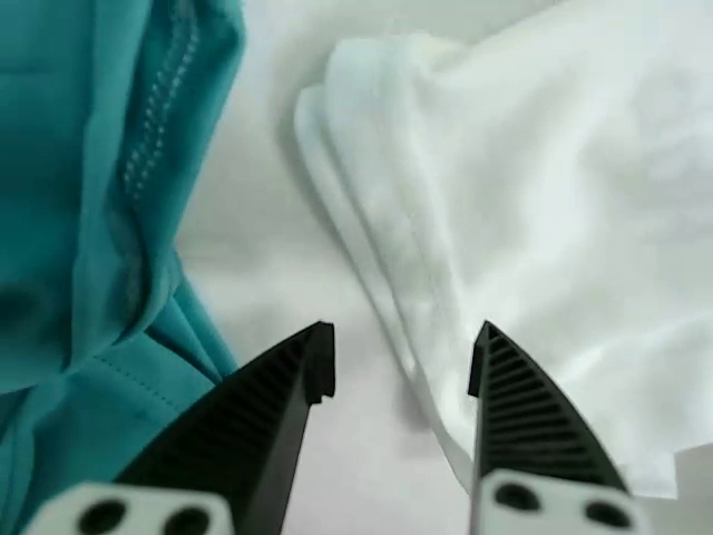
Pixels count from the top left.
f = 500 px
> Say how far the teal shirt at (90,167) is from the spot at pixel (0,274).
~1.3 inches
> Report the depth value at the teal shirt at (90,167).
3.3 inches from the camera.
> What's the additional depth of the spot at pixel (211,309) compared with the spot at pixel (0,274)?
Estimated 1.9 inches.
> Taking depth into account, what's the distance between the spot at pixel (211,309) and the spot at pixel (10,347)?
My estimate is 2.0 inches.
